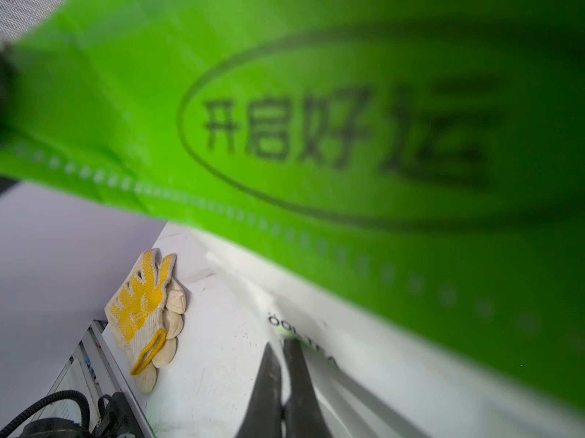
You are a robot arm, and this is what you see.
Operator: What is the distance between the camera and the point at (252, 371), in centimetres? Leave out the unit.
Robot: 28.0
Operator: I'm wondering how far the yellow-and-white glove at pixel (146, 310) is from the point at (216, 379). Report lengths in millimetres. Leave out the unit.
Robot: 184
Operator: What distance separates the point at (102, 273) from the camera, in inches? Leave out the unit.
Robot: 19.7
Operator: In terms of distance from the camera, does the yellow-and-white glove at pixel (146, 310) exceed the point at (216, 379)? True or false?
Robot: True.
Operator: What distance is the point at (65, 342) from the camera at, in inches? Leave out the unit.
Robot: 18.8
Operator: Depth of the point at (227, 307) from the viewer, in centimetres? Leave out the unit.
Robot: 33.9
